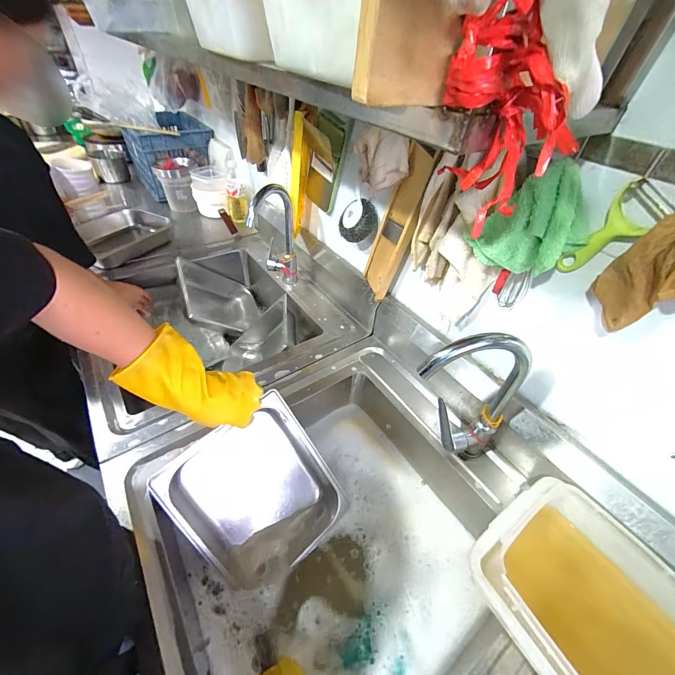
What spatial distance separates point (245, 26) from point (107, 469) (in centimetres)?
71.2

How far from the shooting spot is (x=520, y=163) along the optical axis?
0.434 m

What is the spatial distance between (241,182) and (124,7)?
0.520 metres

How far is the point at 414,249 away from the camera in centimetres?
62.7

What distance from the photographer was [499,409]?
0.542 metres

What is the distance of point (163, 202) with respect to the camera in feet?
4.382

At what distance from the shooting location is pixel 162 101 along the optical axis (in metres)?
1.266

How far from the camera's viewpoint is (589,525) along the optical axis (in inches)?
19.40

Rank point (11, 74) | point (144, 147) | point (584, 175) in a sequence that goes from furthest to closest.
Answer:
point (144, 147), point (11, 74), point (584, 175)

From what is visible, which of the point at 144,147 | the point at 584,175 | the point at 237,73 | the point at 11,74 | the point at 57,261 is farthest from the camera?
the point at 144,147

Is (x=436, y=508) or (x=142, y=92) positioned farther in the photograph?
(x=142, y=92)

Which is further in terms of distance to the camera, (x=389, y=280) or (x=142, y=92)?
(x=142, y=92)

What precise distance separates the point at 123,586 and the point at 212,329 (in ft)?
2.519

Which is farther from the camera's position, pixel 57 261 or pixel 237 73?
pixel 237 73

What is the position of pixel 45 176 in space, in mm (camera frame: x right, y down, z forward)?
(-546, -301, 591)

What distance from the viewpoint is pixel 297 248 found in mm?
1023

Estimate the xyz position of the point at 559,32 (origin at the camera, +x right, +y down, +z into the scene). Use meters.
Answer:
(0.117, -0.160, 0.166)

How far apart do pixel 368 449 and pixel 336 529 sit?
0.629 feet

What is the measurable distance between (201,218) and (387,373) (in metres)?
0.973

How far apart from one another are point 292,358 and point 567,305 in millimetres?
567

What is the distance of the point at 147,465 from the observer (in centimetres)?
57.6

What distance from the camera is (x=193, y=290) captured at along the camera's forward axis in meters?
1.106

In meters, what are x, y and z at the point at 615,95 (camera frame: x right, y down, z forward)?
(0.302, -0.262, 0.342)
